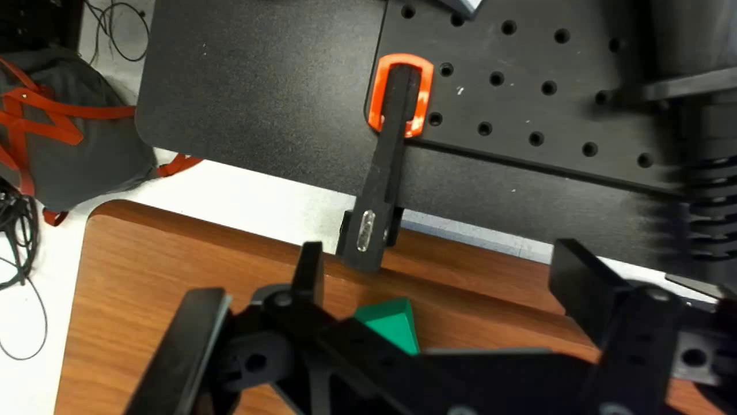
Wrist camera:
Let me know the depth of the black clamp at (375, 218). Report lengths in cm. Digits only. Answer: 19.3
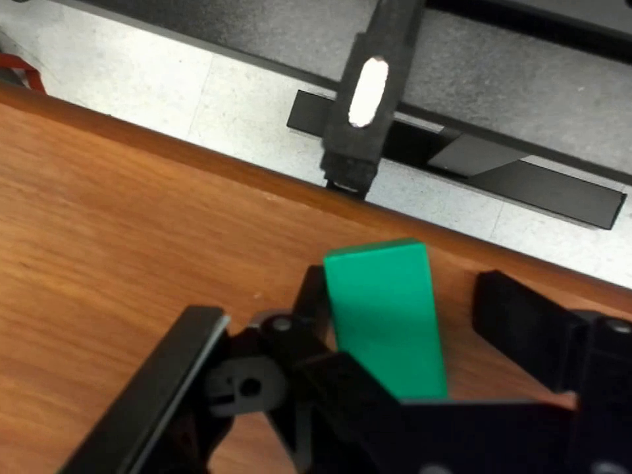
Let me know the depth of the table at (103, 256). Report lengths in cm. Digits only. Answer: 17.8
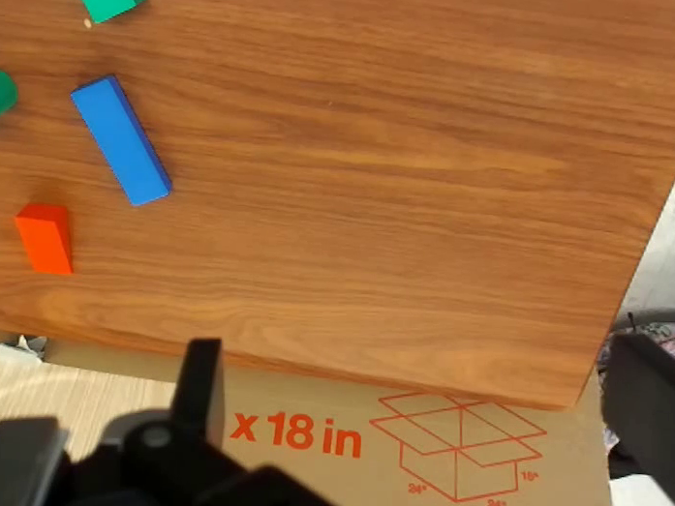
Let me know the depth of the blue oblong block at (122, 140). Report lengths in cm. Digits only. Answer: 49.0
